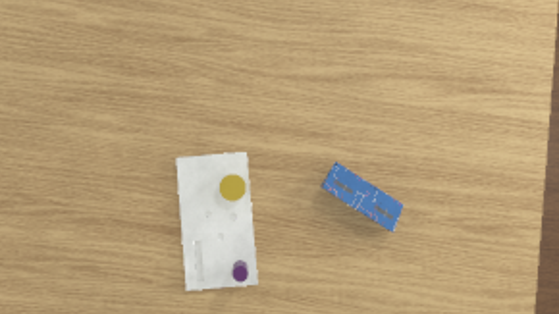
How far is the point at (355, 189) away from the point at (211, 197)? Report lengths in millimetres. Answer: 202
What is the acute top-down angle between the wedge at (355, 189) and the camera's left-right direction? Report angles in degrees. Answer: 32
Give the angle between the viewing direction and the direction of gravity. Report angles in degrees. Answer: 3
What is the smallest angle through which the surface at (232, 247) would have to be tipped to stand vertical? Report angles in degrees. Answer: 89
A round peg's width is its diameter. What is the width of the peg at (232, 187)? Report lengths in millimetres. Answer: 37
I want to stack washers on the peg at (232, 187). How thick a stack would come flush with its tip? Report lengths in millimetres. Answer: 17
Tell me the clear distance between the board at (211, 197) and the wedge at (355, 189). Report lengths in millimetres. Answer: 99
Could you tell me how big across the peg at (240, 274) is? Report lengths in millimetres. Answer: 21
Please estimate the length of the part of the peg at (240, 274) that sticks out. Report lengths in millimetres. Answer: 60
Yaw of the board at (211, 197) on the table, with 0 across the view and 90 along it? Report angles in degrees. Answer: 85
